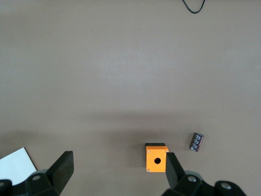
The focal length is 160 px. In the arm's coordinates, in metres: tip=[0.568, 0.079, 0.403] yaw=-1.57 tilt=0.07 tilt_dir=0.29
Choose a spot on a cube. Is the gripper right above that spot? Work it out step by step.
Cube: at (156, 159)
Spot straight below the gripper: (130, 110)
Gap right in the picture ≈ 0.086 m
Gap up in the picture ≈ -0.162 m
Picture right, in the arm's axes = (cos(yaw), sin(yaw)) = (cos(-1.57), sin(-1.57)) = (0.001, -1.000)
Picture up, in the arm's axes = (-sin(yaw), cos(yaw)) = (1.000, 0.001)
Move = gap right × picture right + gap up × picture up = 0.086 × (0.001, -1.000) + (-0.162) × (1.000, 0.001) = (-0.162, -0.086) m
New position = tip + move = (0.568, 0.079) + (-0.162, -0.086) = (0.406, -0.007) m
Length of the move = √((-0.162)² + (-0.086)²) = 0.183 m
Lined up (within 0.02 m)? 0.183 ≥ 0.02, so no
